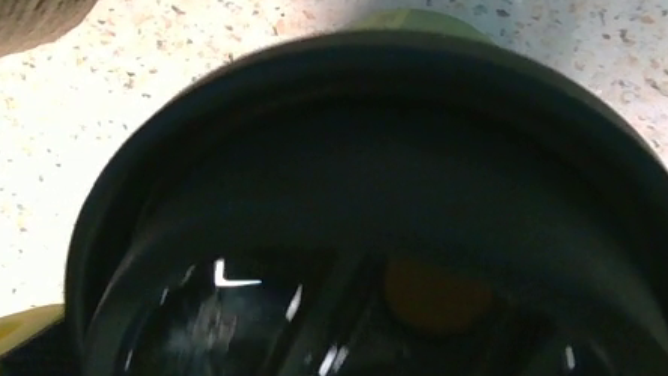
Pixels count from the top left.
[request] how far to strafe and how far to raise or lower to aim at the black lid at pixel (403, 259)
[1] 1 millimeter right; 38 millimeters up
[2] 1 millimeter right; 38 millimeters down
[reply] [1]
